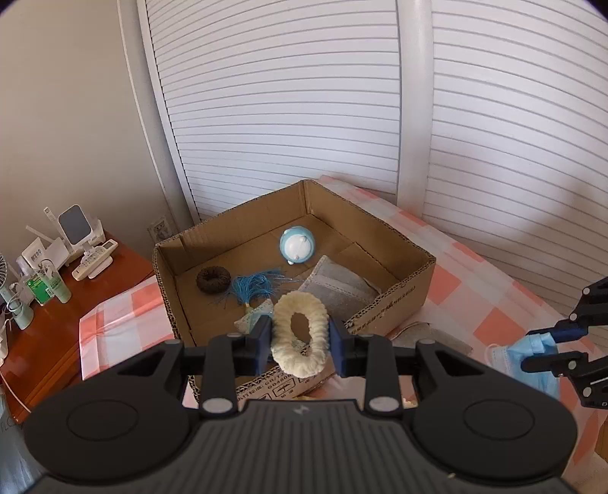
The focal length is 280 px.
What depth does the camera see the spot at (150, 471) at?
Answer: 0.036 meters
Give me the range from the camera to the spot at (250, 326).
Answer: 0.283 meters
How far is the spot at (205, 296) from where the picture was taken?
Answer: 0.350 meters
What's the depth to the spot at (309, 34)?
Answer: 0.402 meters
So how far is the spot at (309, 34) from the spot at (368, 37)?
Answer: 0.115 meters
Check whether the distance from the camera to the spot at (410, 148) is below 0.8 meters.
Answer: yes
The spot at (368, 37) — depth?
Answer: 0.358 meters
